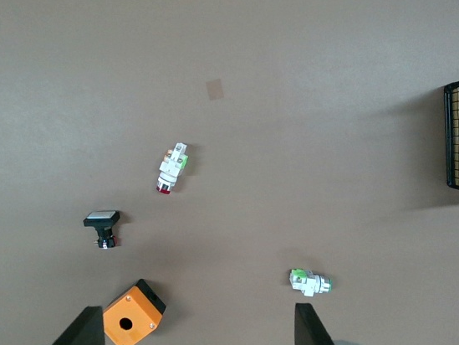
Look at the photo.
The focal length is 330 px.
> If you stood in front of the camera, facing it, which way, left or right, would you turn your head to look straight at the white-green part without red cap @ (305, 281)?
left
> Say someone nudges the orange box @ (134, 315) straight away from the middle of the picture. Would it slide left or right?
left
